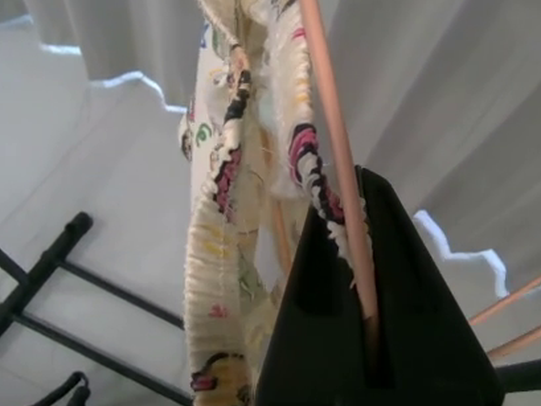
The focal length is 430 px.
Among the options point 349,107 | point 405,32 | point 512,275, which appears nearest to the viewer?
point 405,32

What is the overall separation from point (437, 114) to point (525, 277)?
2.089 ft

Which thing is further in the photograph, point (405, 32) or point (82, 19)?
point (82, 19)

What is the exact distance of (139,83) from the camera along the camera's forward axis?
134.0 centimetres

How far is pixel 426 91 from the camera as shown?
2.728ft

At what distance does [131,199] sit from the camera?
118.5 cm

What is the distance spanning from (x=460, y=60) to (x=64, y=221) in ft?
3.266

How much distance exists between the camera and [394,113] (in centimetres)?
89.4

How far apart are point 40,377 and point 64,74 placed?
32.84 inches

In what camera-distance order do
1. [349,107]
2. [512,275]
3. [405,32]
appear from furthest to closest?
[512,275] → [349,107] → [405,32]

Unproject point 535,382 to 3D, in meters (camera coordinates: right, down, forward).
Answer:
(0.203, 0.139, 0.312)

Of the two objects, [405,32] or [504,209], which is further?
[504,209]

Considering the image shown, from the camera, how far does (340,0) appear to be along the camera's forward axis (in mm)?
779

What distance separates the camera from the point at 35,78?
1299 millimetres

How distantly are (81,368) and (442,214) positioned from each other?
979mm

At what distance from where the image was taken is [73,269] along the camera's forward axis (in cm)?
107.5

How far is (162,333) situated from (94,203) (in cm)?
38.7

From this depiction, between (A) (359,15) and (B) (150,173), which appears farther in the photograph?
(B) (150,173)

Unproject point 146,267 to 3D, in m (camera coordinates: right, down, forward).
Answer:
(-0.305, 0.159, 1.109)

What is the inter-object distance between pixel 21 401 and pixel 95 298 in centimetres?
24.2

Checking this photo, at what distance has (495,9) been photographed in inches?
25.89

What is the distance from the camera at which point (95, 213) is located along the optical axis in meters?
1.153

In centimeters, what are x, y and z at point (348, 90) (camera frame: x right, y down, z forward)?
(17.9, -25.8, 96.3)
